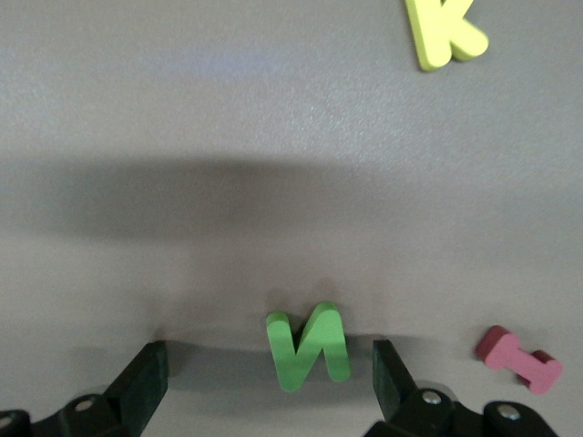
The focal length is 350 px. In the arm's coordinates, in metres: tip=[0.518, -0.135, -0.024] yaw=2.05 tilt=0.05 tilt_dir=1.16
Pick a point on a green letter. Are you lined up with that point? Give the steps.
Green letter: pixel (307, 346)
Going straight down, the gripper lands at: (270, 348)
Gap right in the image ≈ 0.015 m
Gap up in the image ≈ 0.014 m
Image right, in the arm's axes = (cos(yaw), sin(yaw)) = (cos(2.05), sin(2.05)) = (-0.461, 0.887)
Image up, in the arm's axes = (-sin(yaw), cos(yaw)) = (-0.887, -0.461)
Move = gap right × image right + gap up × image up = 0.015 × (-0.461, 0.887) + 0.014 × (-0.887, -0.461) = (-0.019, 0.007) m
Target = tip + move = (0.518, -0.135) + (-0.019, 0.007) = (0.499, -0.128) m
Length of the move = √((-0.019)² + 0.007²) = 0.02025 m
Lined up (within 0.02 m)? 0.02025 ≥ 0.02, so no
